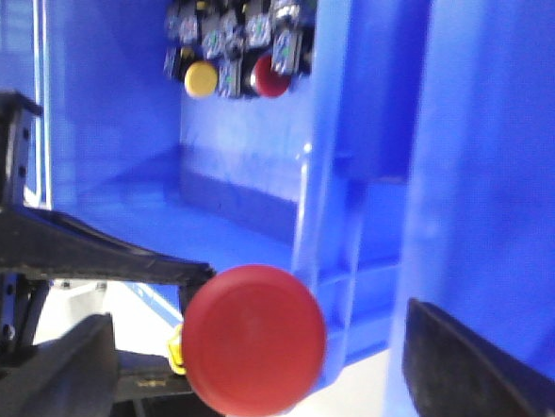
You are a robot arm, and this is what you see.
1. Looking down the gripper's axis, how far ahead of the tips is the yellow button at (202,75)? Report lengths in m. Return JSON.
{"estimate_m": 0.408}
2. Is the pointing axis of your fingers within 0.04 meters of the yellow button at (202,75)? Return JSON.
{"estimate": false}
